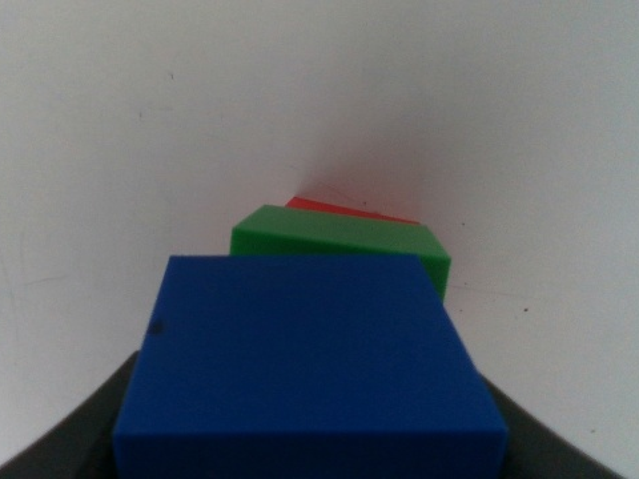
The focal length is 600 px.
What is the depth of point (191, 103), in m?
0.23
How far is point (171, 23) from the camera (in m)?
0.23
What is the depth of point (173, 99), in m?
0.23
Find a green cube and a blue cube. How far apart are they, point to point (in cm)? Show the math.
Green cube: at (349, 240), depth ≈ 13.4 cm
Blue cube: at (305, 366), depth ≈ 8.9 cm
Offset in the image plane ≈ 2.3 cm
Depth offset = 13.4 - 8.9 = 4.5 cm
Straight-line distance = √(offset in the image plane² + depth offset²) = √(2.3² + 4.5²) = 5.1 cm
